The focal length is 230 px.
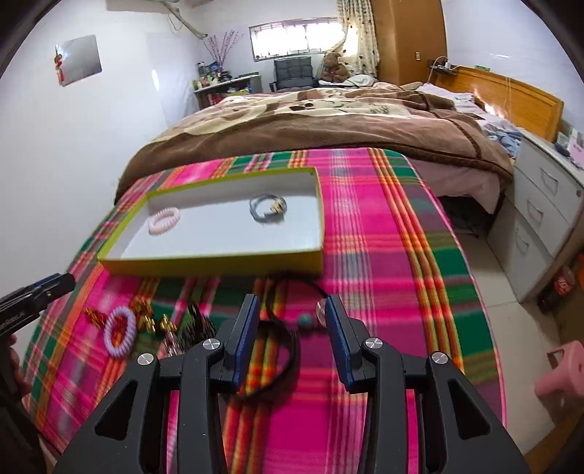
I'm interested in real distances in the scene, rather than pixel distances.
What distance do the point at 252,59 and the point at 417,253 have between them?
10.142 ft

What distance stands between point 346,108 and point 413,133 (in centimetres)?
40.7

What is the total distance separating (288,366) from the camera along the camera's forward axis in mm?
134

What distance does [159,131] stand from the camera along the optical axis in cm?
166.1

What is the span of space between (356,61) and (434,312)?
2936 millimetres

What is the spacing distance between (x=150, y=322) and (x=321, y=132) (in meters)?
0.703

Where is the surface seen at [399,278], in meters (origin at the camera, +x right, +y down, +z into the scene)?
(0.097, 0.030, 0.180)

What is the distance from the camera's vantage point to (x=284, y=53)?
6.757ft

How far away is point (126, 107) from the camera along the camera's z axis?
1.189m

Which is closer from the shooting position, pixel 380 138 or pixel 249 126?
pixel 380 138

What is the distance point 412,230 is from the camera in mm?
219

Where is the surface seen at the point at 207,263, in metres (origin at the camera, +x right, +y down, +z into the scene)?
(-0.074, 0.016, 0.192)

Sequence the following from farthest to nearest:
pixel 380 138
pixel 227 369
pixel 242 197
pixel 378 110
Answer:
pixel 378 110, pixel 380 138, pixel 242 197, pixel 227 369

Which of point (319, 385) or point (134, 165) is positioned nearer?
point (319, 385)

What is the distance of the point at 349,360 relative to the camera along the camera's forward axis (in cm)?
7.2

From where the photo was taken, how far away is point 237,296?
192 millimetres

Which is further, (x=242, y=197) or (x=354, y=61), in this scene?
(x=354, y=61)

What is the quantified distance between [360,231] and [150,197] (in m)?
0.327

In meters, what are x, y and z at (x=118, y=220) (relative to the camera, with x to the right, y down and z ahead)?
(-0.325, -0.045, 0.333)

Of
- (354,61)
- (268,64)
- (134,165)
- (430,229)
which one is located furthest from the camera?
(268,64)

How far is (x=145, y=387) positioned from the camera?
5.0 cm

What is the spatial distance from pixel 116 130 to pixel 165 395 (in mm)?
1931

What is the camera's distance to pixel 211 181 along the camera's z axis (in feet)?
0.988
